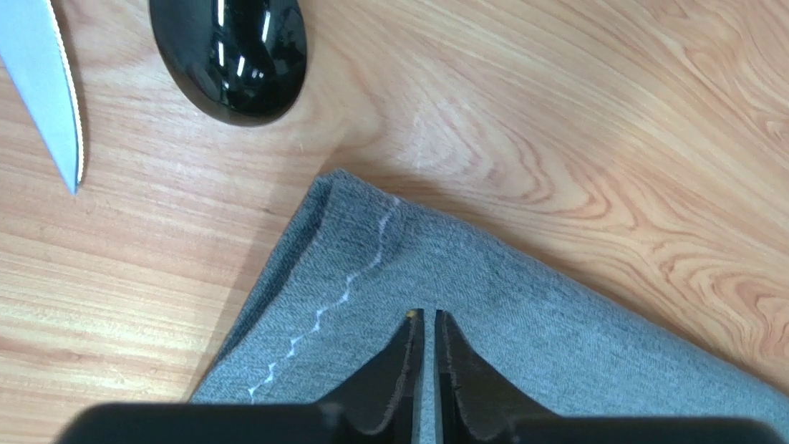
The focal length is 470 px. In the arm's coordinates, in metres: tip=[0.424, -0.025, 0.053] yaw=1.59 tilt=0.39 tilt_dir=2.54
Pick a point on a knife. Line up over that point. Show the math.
Knife: at (42, 86)
Where the gripper would land: (410, 268)
Offset right in the image ≈ -0.101 m
Offset up in the image ≈ 0.069 m
Image right, in the arm's axes = (cos(yaw), sin(yaw)) = (cos(1.59), sin(1.59)) = (-0.019, 1.000)
Image up, in the arm's axes = (-sin(yaw), cos(yaw)) = (-1.000, -0.019)
Move = offset right × image right + offset up × image up = -0.101 × (-0.019, 1.000) + 0.069 × (-1.000, -0.019) = (-0.067, -0.102) m
Goal = tip + move = (0.424, -0.025) + (-0.067, -0.102) = (0.357, -0.127) m
Length of the move = √((-0.067)² + (-0.102)²) = 0.122 m
Lined up to begin with (within 0.02 m)? 0.122 ≥ 0.02, so no
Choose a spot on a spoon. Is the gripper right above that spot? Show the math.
Spoon: at (228, 49)
Where the gripper would land: (410, 268)
Offset right in the image ≈ -0.049 m
Offset up in the image ≈ 0.078 m
Image right, in the arm's axes = (cos(yaw), sin(yaw)) = (cos(1.59), sin(1.59)) = (-0.019, 1.000)
Image up, in the arm's axes = (-sin(yaw), cos(yaw)) = (-1.000, -0.019)
Move = offset right × image right + offset up × image up = -0.049 × (-0.019, 1.000) + 0.078 × (-1.000, -0.019) = (-0.077, -0.050) m
Goal = tip + move = (0.424, -0.025) + (-0.077, -0.050) = (0.347, -0.075) m
Length of the move = √((-0.077)² + (-0.050)²) = 0.092 m
Lined up (within 0.02 m)? 0.092 ≥ 0.02, so no
